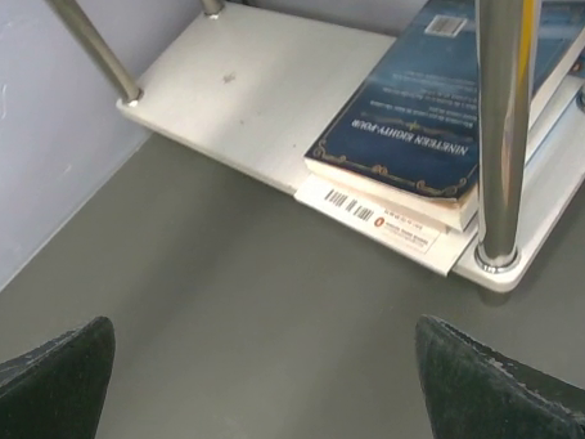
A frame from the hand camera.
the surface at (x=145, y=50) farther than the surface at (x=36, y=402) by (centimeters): 56.4
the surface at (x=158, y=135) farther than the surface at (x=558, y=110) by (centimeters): 23.2
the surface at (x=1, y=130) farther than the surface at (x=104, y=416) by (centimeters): 12.4
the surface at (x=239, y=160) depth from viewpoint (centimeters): 50.6
